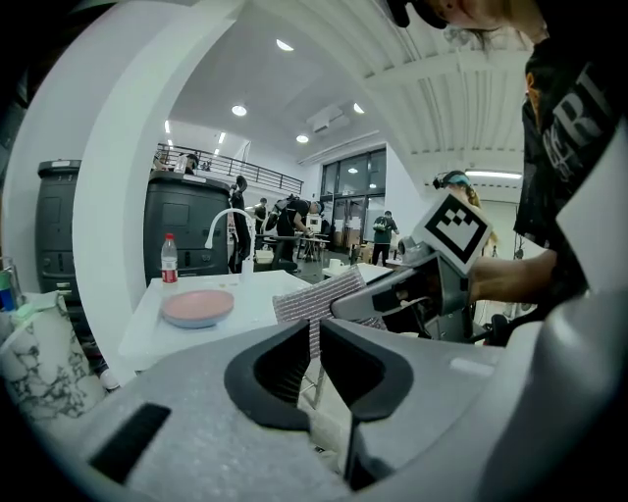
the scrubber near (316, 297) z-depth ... 0.6 feet
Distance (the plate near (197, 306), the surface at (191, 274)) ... 1.4 feet
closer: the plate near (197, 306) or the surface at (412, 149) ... The plate near (197, 306)
